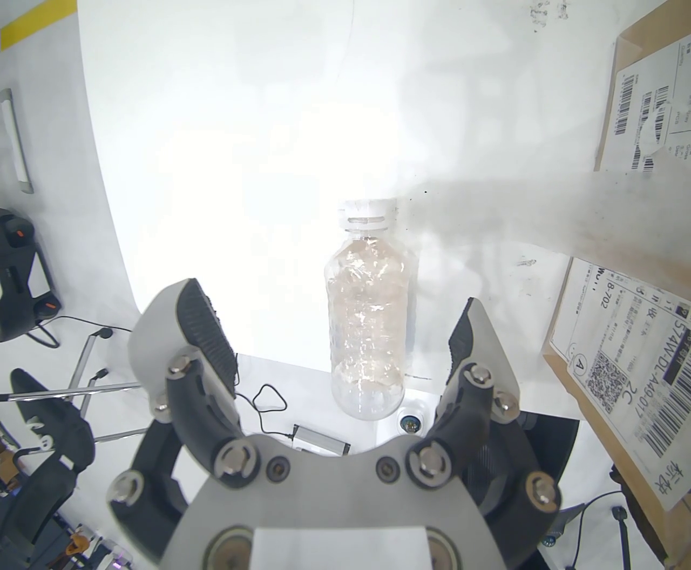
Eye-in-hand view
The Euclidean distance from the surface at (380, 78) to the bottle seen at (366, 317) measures seventeen centimetres.
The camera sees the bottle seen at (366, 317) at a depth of twenty centimetres.
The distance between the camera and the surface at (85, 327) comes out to one hundred forty-six centimetres.
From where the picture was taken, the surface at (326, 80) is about nineteen centimetres away.
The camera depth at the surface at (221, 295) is twenty-nine centimetres.
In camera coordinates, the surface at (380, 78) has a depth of eighteen centimetres.
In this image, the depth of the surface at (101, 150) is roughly twenty-six centimetres.
